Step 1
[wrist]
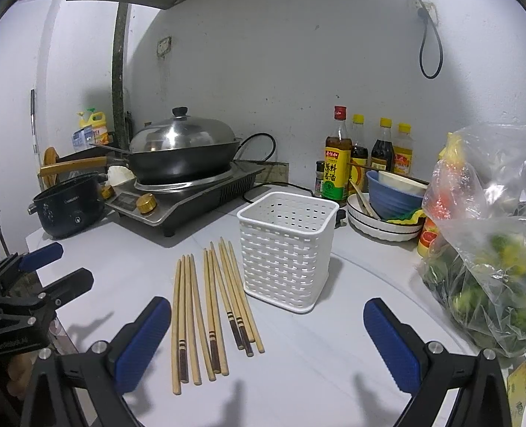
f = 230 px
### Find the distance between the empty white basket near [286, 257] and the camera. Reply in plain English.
That's 23.9 centimetres.

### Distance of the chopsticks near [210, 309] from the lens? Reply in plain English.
Roughly 26.4 centimetres.

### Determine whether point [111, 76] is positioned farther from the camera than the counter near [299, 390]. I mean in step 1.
yes

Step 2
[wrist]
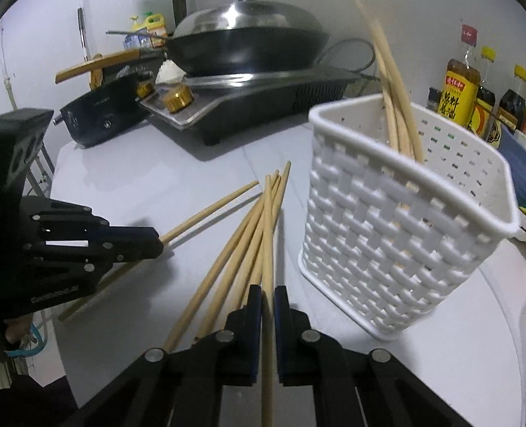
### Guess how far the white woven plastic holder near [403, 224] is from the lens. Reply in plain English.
The camera is 7.6 centimetres from the white woven plastic holder near [403, 224].

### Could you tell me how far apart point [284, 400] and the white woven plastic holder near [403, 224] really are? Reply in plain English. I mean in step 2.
It's about 11.7 centimetres.

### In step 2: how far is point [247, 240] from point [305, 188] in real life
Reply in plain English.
That's roughly 9.6 centimetres.

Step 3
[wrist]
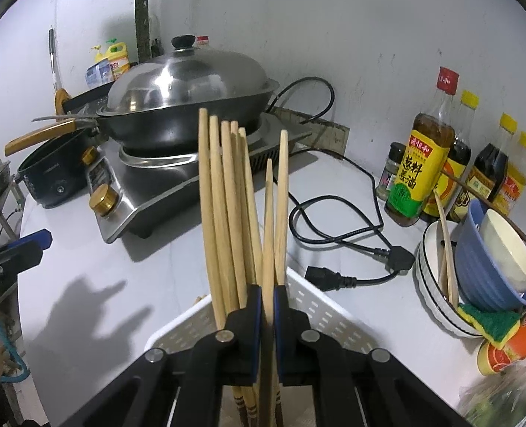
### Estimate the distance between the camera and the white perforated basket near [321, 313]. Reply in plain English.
The white perforated basket near [321, 313] sits about 12.3 centimetres away.

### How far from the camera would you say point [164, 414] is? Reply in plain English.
It's about 4.5 centimetres away.

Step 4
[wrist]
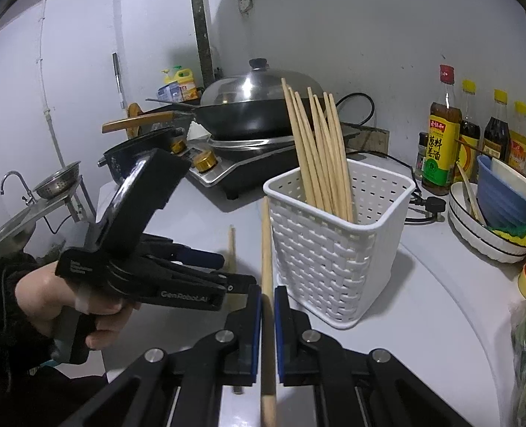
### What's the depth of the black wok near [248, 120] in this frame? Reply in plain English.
Estimated at 40.0 centimetres.

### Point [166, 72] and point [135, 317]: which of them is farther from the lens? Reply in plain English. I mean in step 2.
Point [166, 72], by depth.

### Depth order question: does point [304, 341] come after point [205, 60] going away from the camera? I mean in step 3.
no

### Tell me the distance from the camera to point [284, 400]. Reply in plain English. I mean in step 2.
About 10.1 centimetres.

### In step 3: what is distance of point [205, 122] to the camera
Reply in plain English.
That's 11.3 centimetres.

